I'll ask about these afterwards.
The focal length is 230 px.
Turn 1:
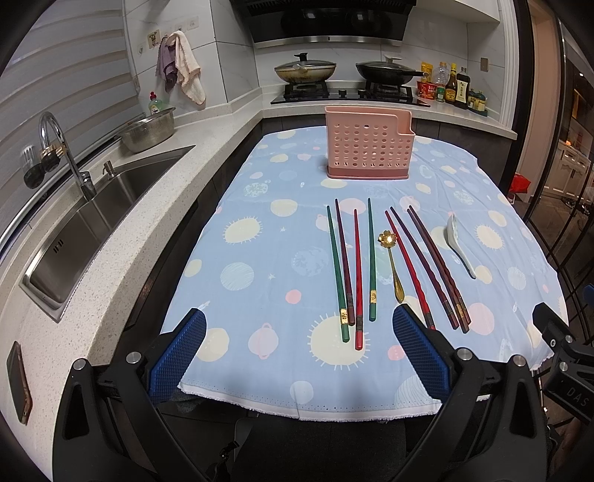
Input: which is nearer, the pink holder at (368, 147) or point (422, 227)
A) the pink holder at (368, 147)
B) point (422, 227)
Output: B
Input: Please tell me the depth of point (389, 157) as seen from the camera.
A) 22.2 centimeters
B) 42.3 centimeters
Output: B
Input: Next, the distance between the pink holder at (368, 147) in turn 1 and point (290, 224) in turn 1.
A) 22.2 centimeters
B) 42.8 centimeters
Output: A
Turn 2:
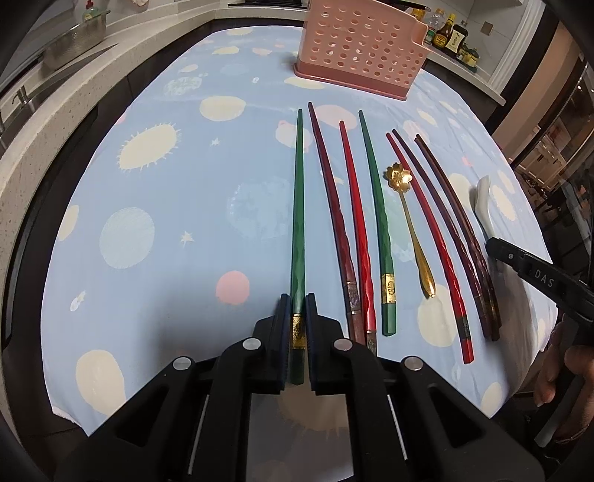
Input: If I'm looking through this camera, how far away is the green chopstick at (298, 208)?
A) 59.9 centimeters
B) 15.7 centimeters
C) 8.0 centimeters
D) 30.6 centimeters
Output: B
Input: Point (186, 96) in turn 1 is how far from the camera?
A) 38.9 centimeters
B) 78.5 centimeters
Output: B
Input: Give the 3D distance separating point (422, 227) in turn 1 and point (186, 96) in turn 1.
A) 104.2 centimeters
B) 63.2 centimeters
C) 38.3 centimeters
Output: A
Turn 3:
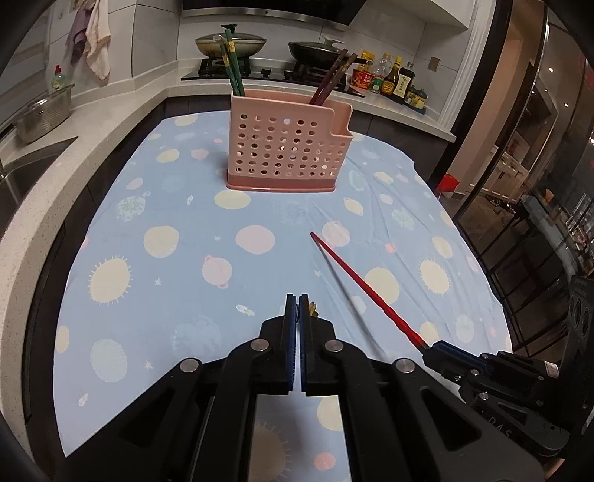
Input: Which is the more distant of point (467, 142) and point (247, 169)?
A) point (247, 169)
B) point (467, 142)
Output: B
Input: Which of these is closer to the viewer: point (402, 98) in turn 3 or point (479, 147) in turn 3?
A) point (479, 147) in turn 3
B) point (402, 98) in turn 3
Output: B
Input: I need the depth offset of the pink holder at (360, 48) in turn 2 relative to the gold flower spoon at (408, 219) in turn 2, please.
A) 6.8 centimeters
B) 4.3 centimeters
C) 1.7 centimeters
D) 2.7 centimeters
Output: B
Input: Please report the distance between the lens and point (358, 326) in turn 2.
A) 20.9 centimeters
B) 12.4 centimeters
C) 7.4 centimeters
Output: B
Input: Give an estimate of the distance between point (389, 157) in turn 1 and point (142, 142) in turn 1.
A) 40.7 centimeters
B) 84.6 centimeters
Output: B
